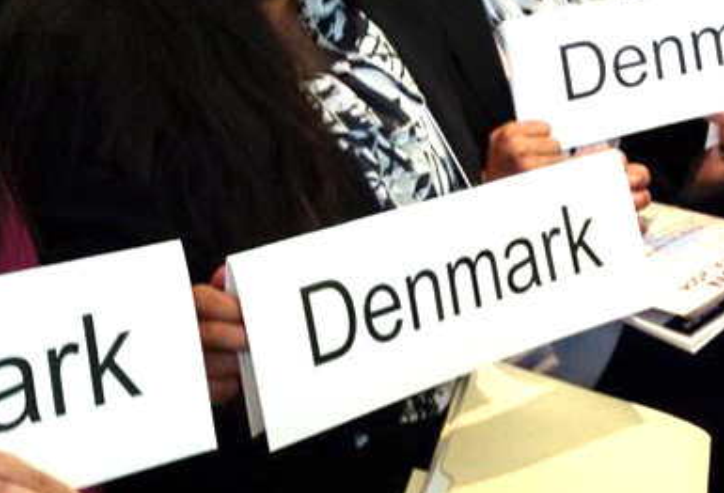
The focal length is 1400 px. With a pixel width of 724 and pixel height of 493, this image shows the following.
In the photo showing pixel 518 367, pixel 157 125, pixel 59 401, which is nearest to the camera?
pixel 59 401

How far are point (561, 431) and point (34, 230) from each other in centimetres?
68

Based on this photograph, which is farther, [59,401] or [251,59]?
[251,59]

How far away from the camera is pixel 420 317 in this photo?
5.06 ft

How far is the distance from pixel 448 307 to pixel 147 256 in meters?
0.40

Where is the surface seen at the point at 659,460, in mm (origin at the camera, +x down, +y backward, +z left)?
(253, -1733, -352)

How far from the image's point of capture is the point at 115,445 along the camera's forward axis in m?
1.29

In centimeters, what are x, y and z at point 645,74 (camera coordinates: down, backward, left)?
(-24, -201, -40)

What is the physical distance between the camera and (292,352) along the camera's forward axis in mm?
1437

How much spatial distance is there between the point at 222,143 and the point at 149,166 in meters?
0.09

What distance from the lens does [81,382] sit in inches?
50.2

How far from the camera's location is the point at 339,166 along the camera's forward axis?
1.75 m

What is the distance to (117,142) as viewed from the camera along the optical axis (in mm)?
1591

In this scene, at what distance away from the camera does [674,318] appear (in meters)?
2.07

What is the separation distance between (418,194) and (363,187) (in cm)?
10

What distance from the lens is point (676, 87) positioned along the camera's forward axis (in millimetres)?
2047

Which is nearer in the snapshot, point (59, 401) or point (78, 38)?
point (59, 401)

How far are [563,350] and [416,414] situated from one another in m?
0.37

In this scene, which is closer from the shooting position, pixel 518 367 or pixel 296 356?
pixel 296 356

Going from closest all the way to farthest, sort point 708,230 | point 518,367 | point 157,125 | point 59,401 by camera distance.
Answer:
point 59,401
point 157,125
point 518,367
point 708,230

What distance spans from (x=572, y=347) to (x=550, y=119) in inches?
14.4

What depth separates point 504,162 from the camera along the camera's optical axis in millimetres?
1943

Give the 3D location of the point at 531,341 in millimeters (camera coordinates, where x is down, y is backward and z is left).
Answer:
(108, -1643, -192)
